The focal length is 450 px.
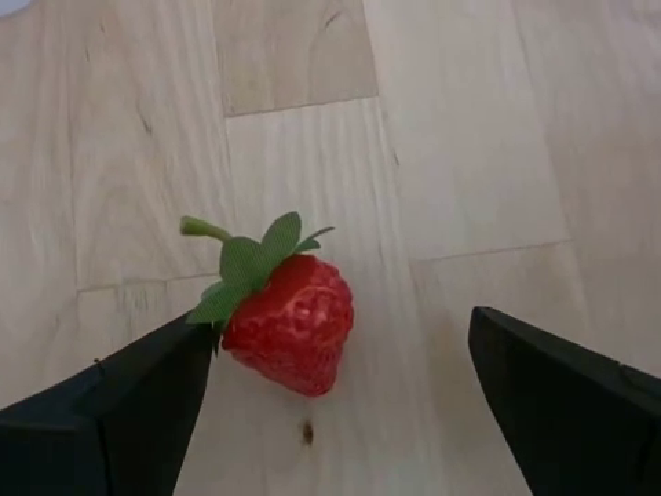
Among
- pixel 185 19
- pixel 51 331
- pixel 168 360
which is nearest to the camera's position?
pixel 168 360

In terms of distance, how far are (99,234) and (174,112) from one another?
0.04 meters

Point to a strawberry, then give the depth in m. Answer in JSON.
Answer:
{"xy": [288, 320], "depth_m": 0.097}

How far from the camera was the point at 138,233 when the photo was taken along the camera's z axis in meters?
0.12

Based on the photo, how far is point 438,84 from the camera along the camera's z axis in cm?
13.8

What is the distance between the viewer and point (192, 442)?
0.11m

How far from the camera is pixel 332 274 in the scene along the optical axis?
0.10 m

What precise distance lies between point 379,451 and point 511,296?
55 mm

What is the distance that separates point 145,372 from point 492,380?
0.07 m

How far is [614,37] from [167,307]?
15.8 centimetres

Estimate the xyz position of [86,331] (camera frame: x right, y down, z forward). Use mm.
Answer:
(-67, 23, 117)

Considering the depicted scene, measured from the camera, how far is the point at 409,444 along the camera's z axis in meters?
0.12

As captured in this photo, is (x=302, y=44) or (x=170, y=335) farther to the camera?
(x=302, y=44)

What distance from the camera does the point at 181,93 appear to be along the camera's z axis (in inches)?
5.18

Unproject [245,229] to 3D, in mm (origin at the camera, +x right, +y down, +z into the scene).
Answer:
(-24, -5, 125)

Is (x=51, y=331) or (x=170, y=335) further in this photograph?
(x=51, y=331)

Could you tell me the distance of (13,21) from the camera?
131 mm

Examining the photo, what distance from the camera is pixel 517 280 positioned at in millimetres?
128
